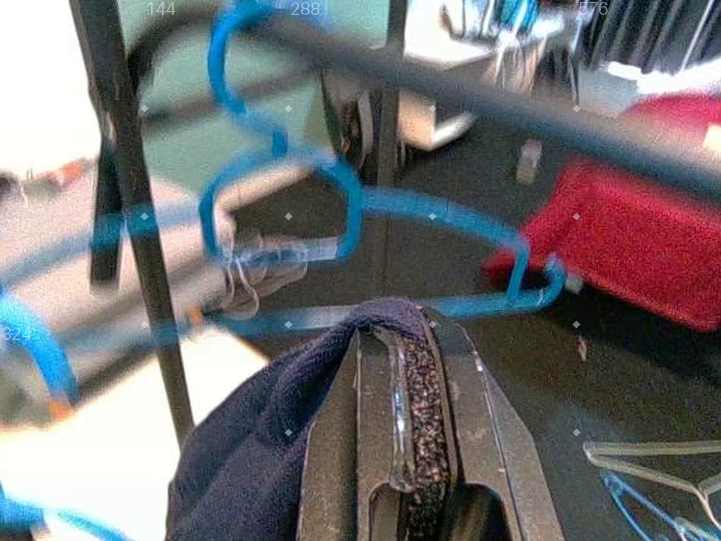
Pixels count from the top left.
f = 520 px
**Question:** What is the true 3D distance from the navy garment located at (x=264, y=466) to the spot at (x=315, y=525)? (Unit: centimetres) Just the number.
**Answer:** 4.5

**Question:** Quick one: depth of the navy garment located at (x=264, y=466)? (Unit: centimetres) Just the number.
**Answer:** 10.4

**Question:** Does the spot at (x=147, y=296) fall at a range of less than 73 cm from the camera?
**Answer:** Yes.

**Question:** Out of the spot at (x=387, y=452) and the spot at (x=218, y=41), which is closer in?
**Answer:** spot at (x=387, y=452)

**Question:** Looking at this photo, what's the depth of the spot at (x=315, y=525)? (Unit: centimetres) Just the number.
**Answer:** 6.3

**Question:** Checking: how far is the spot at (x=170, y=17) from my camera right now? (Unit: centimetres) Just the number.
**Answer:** 25.6

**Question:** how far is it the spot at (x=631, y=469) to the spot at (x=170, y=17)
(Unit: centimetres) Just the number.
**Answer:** 115.5

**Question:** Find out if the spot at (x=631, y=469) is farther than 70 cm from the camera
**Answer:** Yes.

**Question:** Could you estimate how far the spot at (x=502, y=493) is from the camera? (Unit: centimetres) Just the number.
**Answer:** 6.6

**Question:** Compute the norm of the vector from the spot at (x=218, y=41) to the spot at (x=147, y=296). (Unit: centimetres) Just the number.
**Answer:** 20.9

